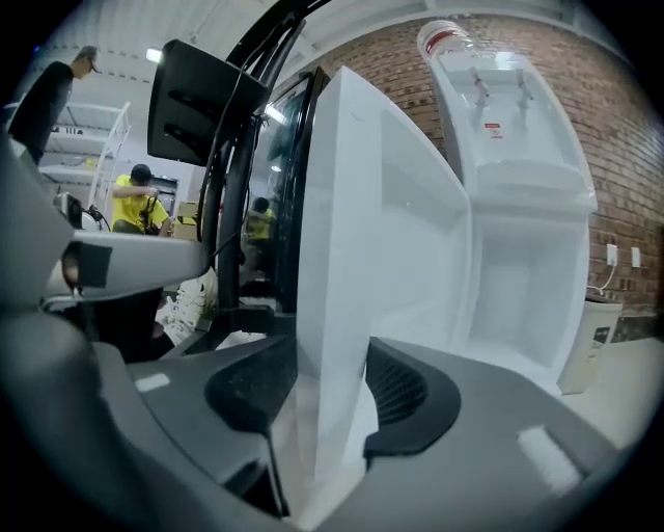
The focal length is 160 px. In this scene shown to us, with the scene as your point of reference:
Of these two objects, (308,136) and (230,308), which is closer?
(230,308)

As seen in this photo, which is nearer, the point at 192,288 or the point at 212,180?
the point at 192,288

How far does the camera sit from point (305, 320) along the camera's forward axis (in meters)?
0.085

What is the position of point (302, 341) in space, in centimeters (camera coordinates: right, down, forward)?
(-1.8, 4.6, 8.5)

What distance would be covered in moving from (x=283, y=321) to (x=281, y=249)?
0.181 m

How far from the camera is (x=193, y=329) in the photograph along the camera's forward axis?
0.803 ft

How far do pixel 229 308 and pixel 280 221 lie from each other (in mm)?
252

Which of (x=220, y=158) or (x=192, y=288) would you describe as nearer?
(x=192, y=288)

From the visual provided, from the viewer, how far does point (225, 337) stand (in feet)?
0.991

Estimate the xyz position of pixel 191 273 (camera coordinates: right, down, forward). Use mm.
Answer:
(-84, 7, 75)

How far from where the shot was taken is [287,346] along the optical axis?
8.2 centimetres

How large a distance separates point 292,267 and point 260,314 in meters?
0.137

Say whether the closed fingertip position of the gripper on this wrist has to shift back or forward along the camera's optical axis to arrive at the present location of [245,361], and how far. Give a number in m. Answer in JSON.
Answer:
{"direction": "back", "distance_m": 0.052}

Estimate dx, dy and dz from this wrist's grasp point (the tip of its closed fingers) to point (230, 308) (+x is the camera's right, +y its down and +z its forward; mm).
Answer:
(-231, 53, 214)

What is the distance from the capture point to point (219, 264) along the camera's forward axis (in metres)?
0.311

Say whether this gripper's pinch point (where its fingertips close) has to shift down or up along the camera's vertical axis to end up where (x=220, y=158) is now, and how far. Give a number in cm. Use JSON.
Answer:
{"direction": "up", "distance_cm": 39.8}

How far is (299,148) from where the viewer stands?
38.2cm

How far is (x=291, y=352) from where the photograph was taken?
0.083 m

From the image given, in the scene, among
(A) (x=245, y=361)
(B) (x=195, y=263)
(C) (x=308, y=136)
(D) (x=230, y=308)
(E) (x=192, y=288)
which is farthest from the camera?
(C) (x=308, y=136)

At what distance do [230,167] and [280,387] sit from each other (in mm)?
427

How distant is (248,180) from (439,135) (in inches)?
30.67

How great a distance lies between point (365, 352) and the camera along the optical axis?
90mm

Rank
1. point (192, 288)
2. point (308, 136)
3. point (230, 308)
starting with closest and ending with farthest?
point (192, 288)
point (230, 308)
point (308, 136)

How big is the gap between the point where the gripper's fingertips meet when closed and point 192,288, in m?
0.320

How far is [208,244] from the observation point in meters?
0.412

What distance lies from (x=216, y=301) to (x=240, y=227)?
18.4cm

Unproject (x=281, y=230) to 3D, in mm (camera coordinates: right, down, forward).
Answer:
(-136, -86, 400)
